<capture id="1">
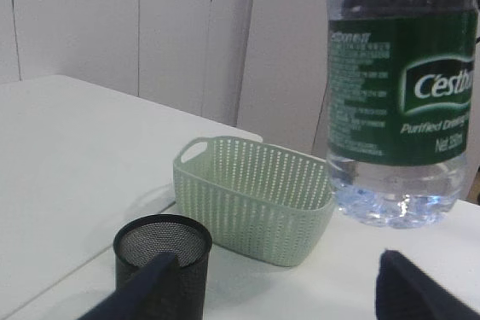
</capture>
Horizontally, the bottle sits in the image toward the right.
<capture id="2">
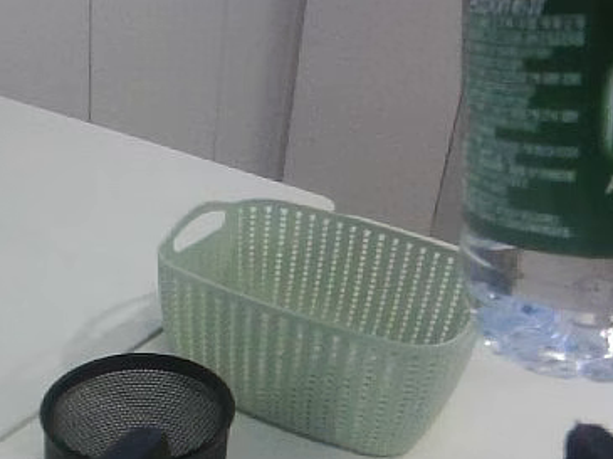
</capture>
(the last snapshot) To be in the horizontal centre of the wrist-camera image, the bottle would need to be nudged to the left.
